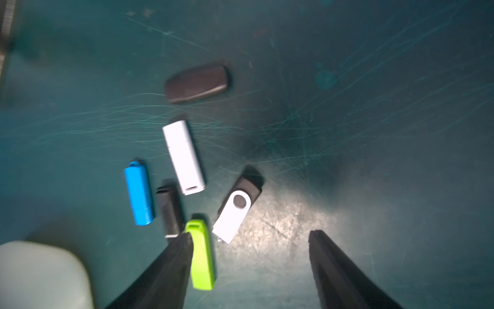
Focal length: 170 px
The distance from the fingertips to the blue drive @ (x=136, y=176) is 12 cm.
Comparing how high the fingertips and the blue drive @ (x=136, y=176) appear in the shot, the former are lower.
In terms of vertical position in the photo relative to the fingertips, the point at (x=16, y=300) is further down.
